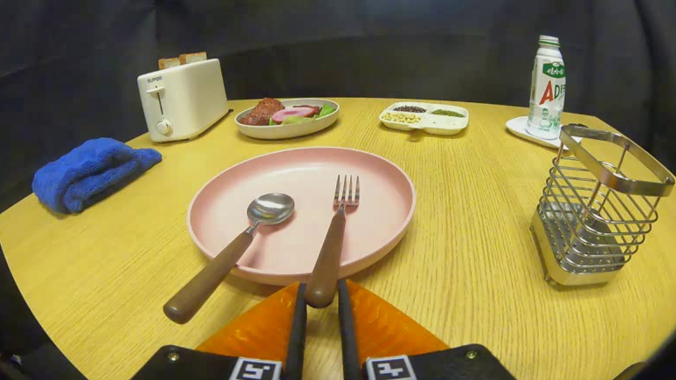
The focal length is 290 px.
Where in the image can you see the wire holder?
(595, 213)

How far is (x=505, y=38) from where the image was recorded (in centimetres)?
50.9

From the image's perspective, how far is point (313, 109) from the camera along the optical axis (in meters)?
0.543

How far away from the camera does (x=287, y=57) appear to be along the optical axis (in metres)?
0.727

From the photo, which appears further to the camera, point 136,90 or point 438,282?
point 136,90

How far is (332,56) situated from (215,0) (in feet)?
1.559

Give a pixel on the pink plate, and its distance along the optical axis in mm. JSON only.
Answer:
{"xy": [380, 183], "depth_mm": 301}

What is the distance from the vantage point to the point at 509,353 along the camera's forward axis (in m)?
0.118

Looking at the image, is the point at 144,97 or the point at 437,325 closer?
the point at 437,325

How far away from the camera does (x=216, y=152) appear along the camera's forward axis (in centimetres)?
45.9

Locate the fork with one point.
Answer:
[333, 239]

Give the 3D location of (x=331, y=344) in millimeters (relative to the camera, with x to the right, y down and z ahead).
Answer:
(-3, 107, 149)

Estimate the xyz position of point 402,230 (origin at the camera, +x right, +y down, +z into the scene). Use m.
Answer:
(0.045, 0.033, 0.196)

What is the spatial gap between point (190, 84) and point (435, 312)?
0.565 m

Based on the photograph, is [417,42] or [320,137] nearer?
[320,137]

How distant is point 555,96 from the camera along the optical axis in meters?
0.332

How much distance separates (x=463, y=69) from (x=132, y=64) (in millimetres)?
1115

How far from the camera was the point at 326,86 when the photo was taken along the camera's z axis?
0.749 meters

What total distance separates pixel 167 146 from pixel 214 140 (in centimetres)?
11.0

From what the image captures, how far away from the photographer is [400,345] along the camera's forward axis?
0.286ft
